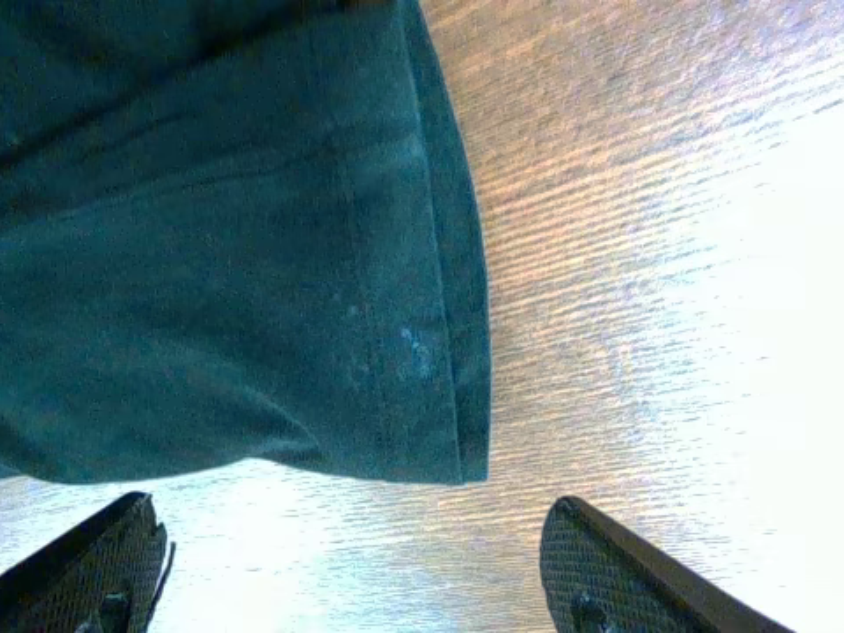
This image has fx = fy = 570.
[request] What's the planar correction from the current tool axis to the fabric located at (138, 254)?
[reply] left 6.8cm, then up 1.4cm
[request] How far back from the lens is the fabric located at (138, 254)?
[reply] 18.0cm
